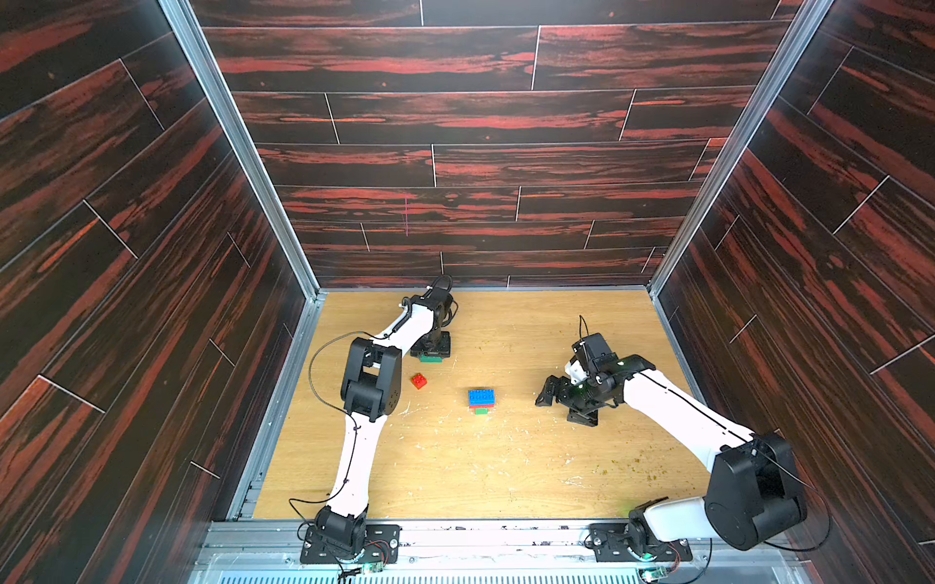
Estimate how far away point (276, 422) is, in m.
0.952
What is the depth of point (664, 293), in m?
1.230
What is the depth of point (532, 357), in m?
1.063
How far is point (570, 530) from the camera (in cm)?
78.8
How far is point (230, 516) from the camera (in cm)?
83.4
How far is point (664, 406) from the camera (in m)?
0.532
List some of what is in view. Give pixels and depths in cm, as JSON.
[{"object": "blue 2x4 lego brick", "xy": [477, 397], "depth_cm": 89.0}, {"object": "small red 2x2 lego brick", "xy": [417, 379], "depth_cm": 98.5}, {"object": "aluminium front rail", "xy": [229, 553], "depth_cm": 74.2}]
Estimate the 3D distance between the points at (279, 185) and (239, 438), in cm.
66.2
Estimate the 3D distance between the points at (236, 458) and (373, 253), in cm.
66.2
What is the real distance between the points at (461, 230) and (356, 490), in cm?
72.3
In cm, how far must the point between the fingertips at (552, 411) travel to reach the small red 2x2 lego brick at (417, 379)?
37.0
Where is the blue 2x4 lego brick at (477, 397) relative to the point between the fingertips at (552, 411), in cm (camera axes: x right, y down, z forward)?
-17.7, -2.6, 4.0
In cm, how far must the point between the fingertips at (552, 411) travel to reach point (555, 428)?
9.3
